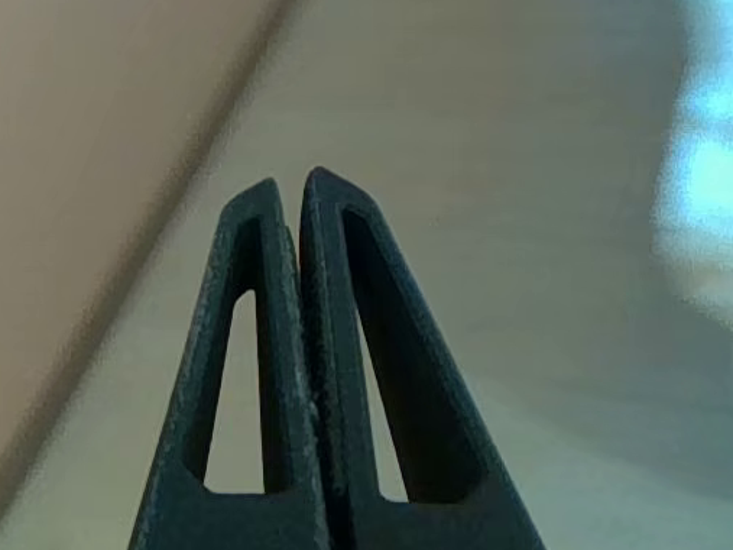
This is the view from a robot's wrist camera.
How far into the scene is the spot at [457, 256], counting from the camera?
42.3 inches.

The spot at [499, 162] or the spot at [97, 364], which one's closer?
The spot at [97, 364].

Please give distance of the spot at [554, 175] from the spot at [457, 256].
6.5 inches.

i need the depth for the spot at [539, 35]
52.3 inches.

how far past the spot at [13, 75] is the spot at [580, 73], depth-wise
16.3 inches.

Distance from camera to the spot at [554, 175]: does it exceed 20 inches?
Yep.

